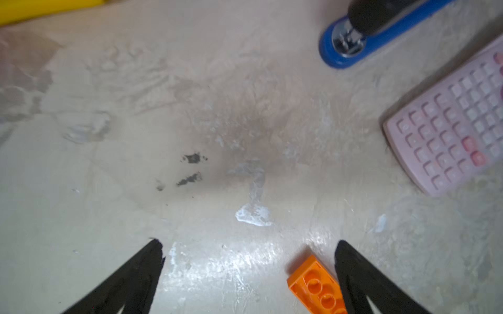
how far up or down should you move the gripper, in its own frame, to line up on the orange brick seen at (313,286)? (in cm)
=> down: 7.1 centimeters
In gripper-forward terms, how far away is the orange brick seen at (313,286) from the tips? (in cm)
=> approx. 2.3 centimeters
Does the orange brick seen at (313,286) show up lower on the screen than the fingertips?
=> yes
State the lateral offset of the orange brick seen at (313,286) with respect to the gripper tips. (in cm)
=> right: 5.5 centimeters
